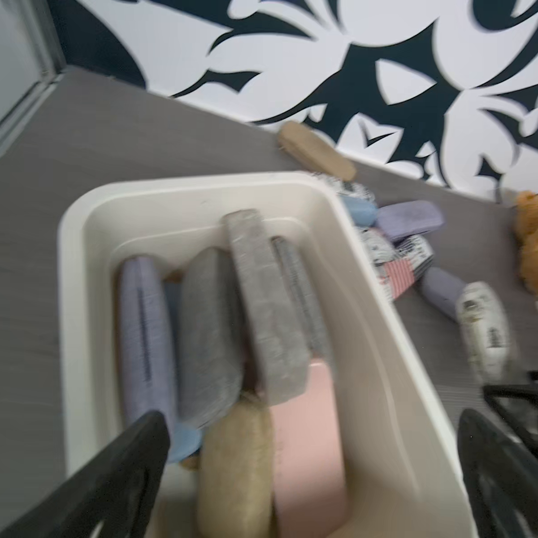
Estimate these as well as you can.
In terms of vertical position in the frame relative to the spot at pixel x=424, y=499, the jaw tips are further up.
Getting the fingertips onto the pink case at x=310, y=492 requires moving 5 mm right, 209 mm down and 90 mm forward.
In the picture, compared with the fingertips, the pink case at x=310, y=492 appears lower.
